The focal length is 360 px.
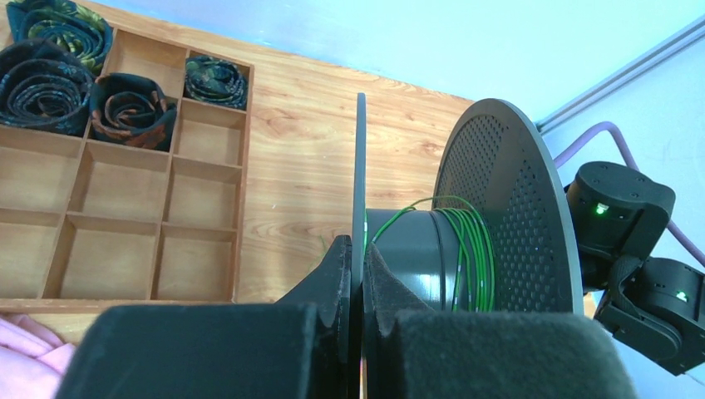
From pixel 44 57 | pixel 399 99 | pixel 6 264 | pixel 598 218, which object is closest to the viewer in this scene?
pixel 598 218

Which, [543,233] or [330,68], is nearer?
[543,233]

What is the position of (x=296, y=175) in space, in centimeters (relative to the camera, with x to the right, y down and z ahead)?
(-9.4, -4.1, 54.2)

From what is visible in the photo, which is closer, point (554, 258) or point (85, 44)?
point (554, 258)

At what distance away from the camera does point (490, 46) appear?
2.243ft

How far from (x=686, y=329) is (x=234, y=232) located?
42.8 cm

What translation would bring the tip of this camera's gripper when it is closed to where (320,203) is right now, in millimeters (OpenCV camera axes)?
(-57, -18, 393)

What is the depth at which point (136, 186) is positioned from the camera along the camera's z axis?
1.407 ft

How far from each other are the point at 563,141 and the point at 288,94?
72.6 centimetres

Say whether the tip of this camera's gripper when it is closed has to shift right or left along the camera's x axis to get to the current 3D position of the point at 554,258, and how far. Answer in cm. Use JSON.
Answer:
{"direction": "right", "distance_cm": 6.8}

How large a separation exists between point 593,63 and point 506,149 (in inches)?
31.53

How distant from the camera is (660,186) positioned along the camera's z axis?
275 millimetres

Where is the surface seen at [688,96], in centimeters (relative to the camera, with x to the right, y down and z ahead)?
(65.3, -21.2, 70.3)

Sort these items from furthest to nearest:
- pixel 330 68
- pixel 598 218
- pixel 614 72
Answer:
pixel 614 72, pixel 330 68, pixel 598 218

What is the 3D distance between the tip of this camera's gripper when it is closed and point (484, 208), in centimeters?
7.1

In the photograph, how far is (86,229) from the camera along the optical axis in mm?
387

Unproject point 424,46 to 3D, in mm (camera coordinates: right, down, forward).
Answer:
(122, -290, 665)

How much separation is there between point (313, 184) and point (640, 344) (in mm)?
422

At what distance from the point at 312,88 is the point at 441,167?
17.41 inches

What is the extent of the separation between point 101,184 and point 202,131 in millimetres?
140

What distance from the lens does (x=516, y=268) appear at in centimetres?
14.5

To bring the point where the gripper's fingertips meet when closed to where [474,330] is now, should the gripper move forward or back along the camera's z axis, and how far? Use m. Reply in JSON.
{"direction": "back", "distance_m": 0.116}

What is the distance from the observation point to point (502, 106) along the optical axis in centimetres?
16.4

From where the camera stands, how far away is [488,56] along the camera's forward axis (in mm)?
708

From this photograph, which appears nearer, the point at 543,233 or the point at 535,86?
the point at 543,233

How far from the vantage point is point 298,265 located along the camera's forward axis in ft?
1.605

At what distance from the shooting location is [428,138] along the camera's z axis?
2.334 ft
